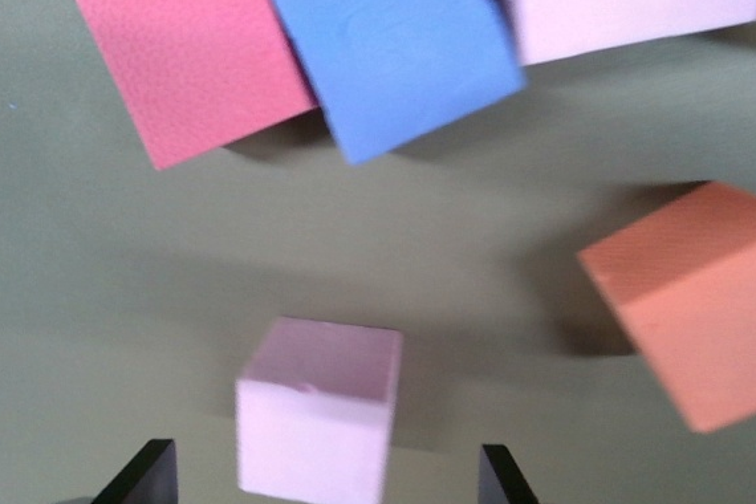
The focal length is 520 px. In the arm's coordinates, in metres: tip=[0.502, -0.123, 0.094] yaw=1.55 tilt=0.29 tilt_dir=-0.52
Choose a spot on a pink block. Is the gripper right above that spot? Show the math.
Pink block: at (318, 409)
Where the gripper would land: (352, 389)
Gap right in the picture ~ -0.013 m
Gap up in the picture ~ -0.006 m
Picture right, in the arm's axes = (cos(yaw), sin(yaw)) = (cos(1.55), sin(1.55)) = (0.021, 1.000)
Picture up, in the arm's axes = (-sin(yaw), cos(yaw)) = (-1.000, 0.021)
Move = gap right * picture right + gap up * picture up = -0.013 * (0.021, 1.000) + (-0.006) * (-1.000, 0.021) = (0.006, -0.013) m
Goal = tip + move = (0.502, -0.123) + (0.006, -0.013) = (0.508, -0.136) m
Distance to move = sqrt(0.006**2 + (-0.013)**2) = 0.014 m
Lined up (within 0.02 m)? 0.014 < 0.02, so yes
